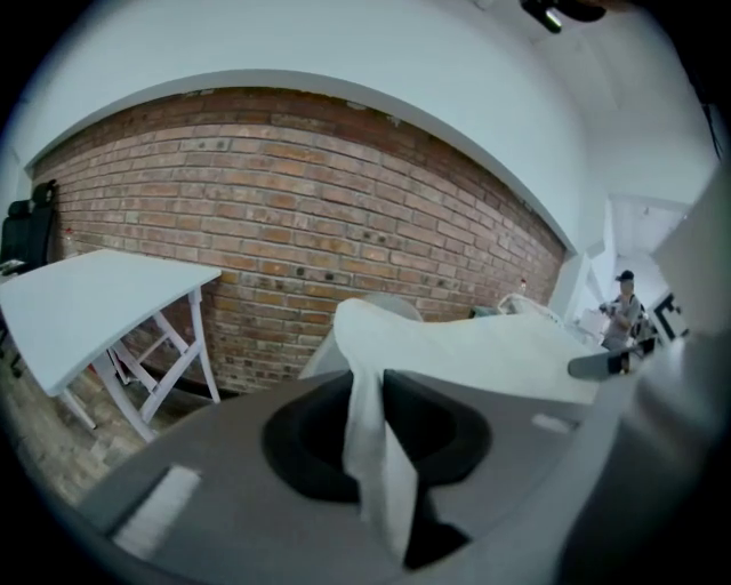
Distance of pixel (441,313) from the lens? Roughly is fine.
83 cm.
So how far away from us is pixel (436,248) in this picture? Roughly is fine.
71 cm.
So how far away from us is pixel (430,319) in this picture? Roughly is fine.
83 cm.
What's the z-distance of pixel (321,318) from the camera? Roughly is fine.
68 cm.
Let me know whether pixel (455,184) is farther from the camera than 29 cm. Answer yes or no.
Yes.
